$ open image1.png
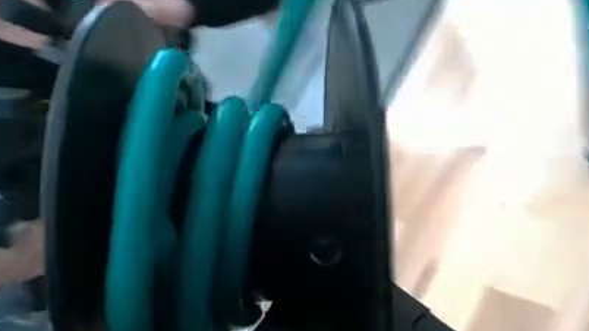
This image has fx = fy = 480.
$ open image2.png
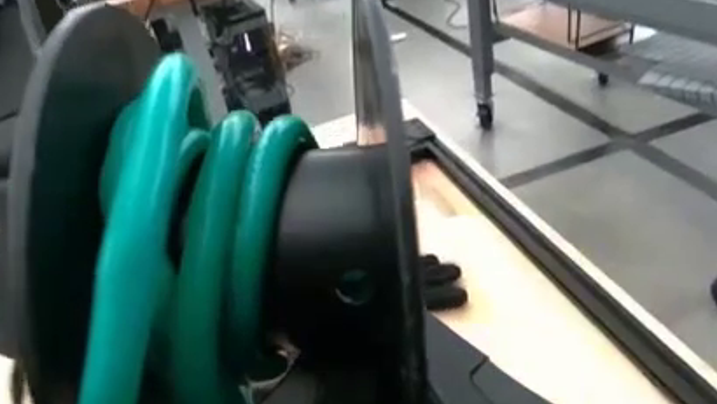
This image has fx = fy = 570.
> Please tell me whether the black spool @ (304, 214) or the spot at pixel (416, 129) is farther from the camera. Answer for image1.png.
Between the black spool @ (304, 214) and the spot at pixel (416, 129), the one lying at greater depth is the spot at pixel (416, 129).
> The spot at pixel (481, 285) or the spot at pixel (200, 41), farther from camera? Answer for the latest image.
Looking at the spot at pixel (481, 285) and the spot at pixel (200, 41), the one further back is the spot at pixel (200, 41).
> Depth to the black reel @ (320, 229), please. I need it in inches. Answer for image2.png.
From the lens, the black reel @ (320, 229) is about 3.5 inches away.
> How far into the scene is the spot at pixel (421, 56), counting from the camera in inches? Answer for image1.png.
The camera is separated from the spot at pixel (421, 56) by 18.9 inches.
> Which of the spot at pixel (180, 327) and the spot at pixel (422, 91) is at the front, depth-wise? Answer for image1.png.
Looking at the spot at pixel (180, 327) and the spot at pixel (422, 91), what sits nearer the lens is the spot at pixel (180, 327).
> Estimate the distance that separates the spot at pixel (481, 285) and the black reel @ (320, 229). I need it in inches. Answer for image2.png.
Measured point to point, the spot at pixel (481, 285) and the black reel @ (320, 229) are 18.8 inches apart.
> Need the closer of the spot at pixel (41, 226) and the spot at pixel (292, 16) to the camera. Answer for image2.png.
Of the spot at pixel (41, 226) and the spot at pixel (292, 16), the one in front from the camera's view is the spot at pixel (41, 226).
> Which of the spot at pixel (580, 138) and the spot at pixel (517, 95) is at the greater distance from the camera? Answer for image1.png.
Of the spot at pixel (580, 138) and the spot at pixel (517, 95), the one sitting further away is the spot at pixel (517, 95).
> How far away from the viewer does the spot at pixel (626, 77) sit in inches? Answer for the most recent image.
Looking through the camera, the spot at pixel (626, 77) is about 62.8 inches away.
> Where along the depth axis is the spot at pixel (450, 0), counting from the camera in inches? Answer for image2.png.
In camera coordinates, the spot at pixel (450, 0) has a depth of 160.8 inches.
